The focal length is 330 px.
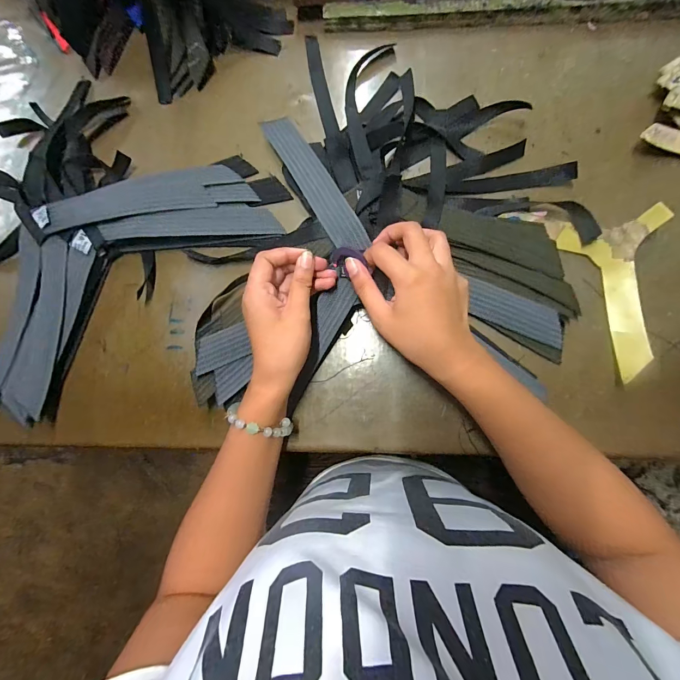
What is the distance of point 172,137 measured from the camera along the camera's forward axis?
0.39 metres

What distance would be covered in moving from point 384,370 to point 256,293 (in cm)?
14.7

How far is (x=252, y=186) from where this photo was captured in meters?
0.37

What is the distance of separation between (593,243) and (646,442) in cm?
19.3

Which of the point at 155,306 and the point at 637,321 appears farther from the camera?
the point at 155,306

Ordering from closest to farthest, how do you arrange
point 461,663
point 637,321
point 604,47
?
point 461,663 → point 637,321 → point 604,47

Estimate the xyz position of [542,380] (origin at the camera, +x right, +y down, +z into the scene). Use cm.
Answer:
(19.5, 3.8, 31.8)

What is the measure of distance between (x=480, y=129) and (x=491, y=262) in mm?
153

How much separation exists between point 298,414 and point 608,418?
297 millimetres

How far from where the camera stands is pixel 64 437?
37.9 centimetres

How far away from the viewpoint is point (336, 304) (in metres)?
0.32

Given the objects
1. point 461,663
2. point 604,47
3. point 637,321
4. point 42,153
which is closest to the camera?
point 461,663

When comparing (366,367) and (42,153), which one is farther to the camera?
(42,153)

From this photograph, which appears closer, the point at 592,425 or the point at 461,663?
the point at 461,663

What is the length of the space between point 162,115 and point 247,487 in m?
0.43

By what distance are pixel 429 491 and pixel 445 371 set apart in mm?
117

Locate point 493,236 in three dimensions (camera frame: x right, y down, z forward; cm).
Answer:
(15.3, -10.4, 32.4)

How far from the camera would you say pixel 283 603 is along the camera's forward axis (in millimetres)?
189

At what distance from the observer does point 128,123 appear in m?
0.40

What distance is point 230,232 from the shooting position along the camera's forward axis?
14.12 inches

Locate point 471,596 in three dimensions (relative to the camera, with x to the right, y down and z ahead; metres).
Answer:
(0.075, 0.145, 0.194)

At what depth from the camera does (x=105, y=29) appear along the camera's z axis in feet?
1.27

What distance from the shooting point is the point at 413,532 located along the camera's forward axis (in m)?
0.23
